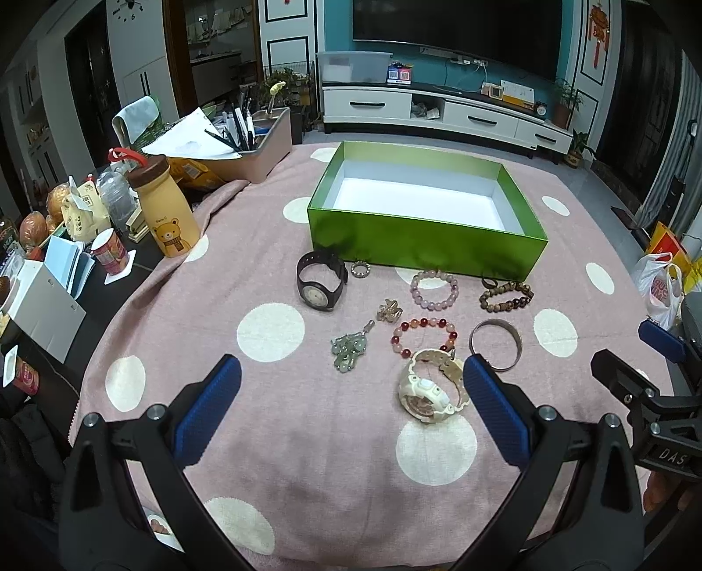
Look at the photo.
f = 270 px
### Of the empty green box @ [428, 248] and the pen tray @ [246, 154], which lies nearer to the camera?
empty green box

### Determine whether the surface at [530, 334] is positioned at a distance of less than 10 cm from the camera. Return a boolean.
False

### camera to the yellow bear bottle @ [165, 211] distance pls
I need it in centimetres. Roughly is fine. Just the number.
28

